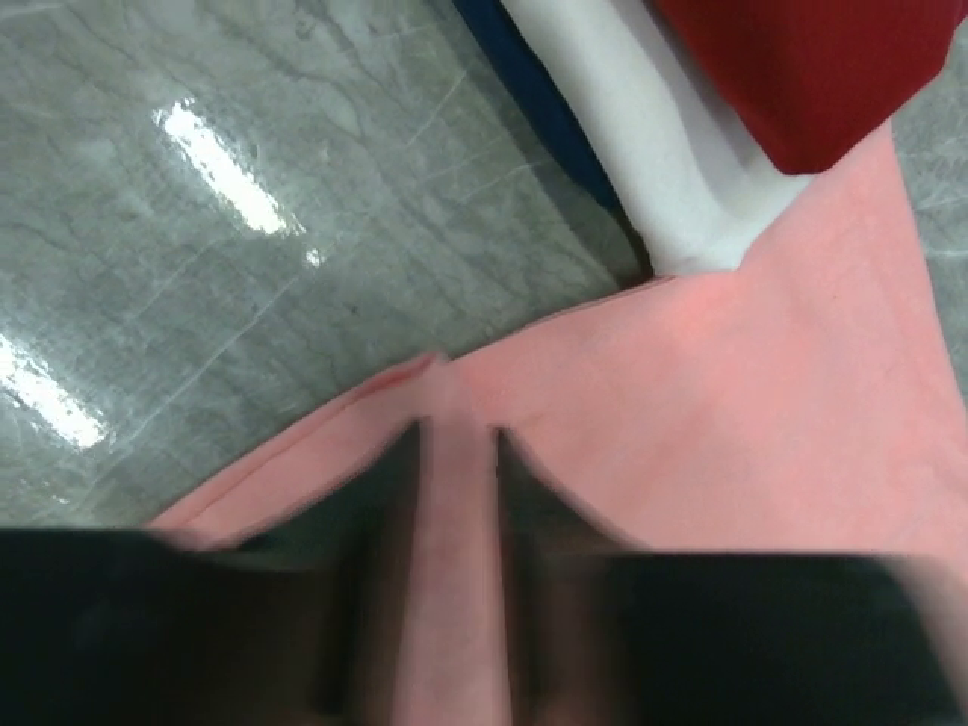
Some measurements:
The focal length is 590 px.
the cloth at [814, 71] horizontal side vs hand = Right
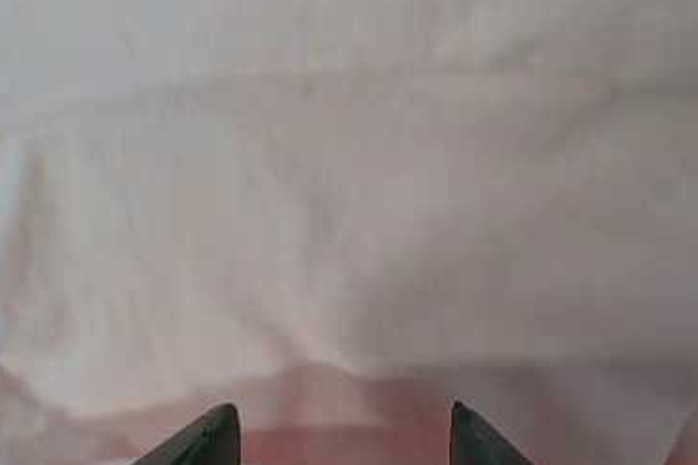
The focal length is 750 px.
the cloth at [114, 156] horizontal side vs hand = Left
